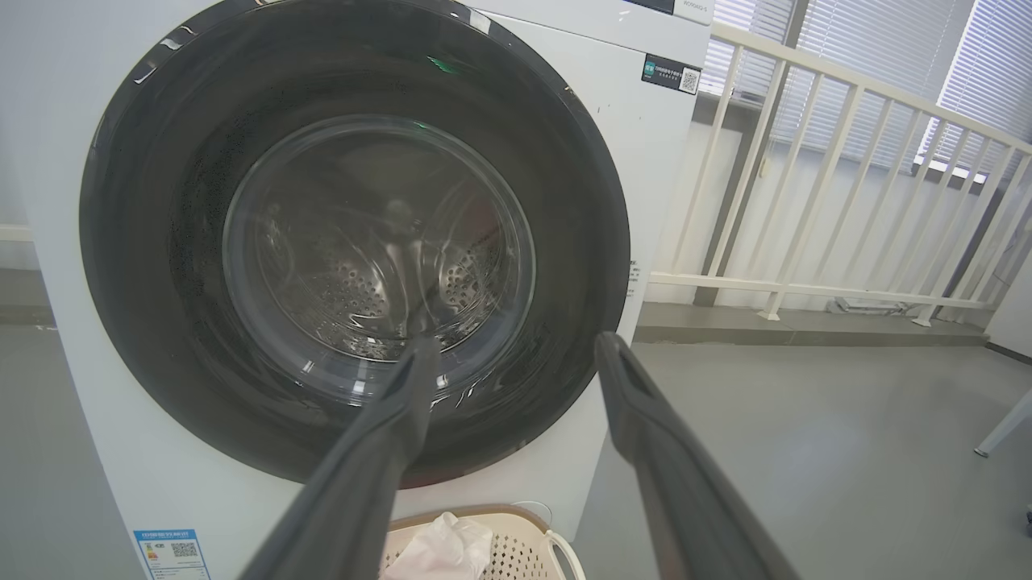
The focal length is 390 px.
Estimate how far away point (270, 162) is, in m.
0.352
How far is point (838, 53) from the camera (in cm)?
139.3
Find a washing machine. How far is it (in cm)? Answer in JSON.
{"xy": [327, 178], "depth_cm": 38.2}
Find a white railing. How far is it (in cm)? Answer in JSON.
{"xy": [908, 280], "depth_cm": 181.5}
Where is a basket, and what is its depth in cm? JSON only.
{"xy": [525, 542], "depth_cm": 55.4}
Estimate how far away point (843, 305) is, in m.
1.835
